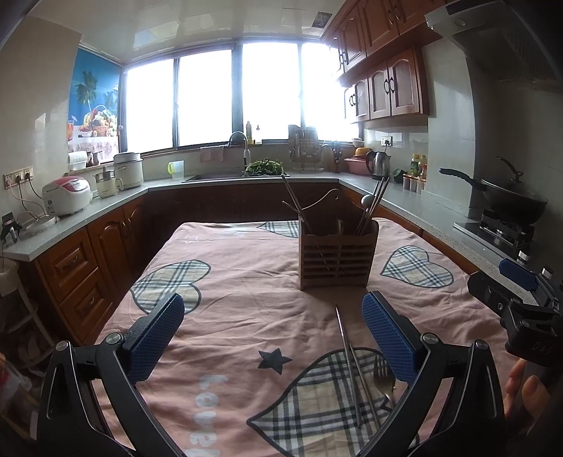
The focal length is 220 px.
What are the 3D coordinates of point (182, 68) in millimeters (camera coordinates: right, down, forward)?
(-981, -1794, 1753)

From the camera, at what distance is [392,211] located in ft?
2.756

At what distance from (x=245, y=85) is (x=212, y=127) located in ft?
1.872

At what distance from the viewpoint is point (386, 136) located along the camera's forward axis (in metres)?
1.617

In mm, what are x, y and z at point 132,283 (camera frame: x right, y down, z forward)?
(-932, 359, 1219)

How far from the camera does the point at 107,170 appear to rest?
1250 millimetres

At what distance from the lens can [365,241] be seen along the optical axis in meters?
0.377

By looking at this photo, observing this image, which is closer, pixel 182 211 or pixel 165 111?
pixel 182 211

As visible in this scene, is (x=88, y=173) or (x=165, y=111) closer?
(x=88, y=173)

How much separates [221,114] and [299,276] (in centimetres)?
212.0

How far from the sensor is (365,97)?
53.78 inches

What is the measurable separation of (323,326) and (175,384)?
242mm

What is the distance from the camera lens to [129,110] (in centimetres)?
184.7

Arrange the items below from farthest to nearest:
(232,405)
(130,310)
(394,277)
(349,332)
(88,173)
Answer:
(88,173), (394,277), (130,310), (349,332), (232,405)

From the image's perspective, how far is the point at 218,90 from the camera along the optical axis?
189.1 centimetres

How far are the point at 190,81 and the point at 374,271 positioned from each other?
2453 millimetres

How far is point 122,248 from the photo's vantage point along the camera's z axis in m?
1.126

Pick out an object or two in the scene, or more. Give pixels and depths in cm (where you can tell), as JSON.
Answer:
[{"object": "rice cooker", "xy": [66, 198]}, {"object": "kettle", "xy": [378, 163], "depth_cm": 149.4}, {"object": "wok", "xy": [506, 200]}, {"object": "pink cloth", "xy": [246, 281], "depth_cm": 44.1}, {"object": "wooden slatted utensil holder", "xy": [335, 254], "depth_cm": 39.0}, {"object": "sink", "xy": [239, 176]}]
